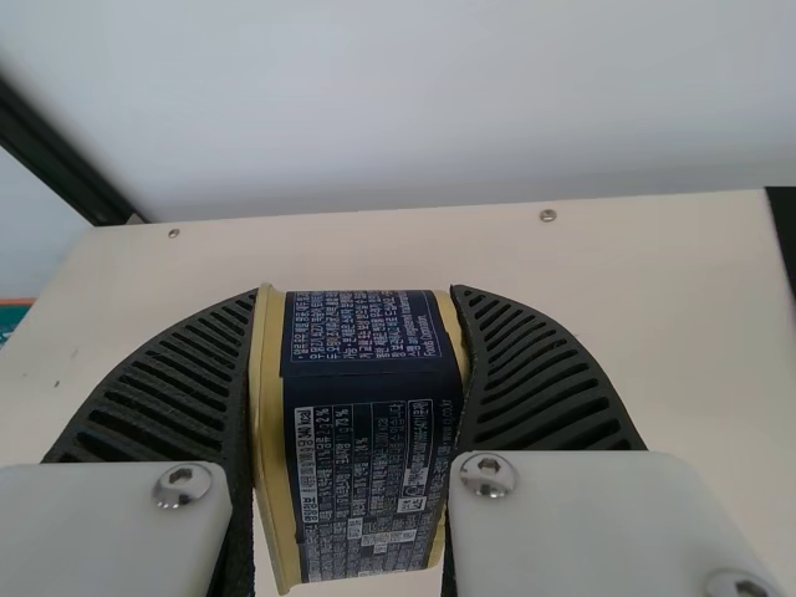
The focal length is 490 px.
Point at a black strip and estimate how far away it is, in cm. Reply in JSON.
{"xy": [29, 137], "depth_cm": 55.1}
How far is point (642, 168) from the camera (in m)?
0.44
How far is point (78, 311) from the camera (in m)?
0.57
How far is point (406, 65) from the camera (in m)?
0.41
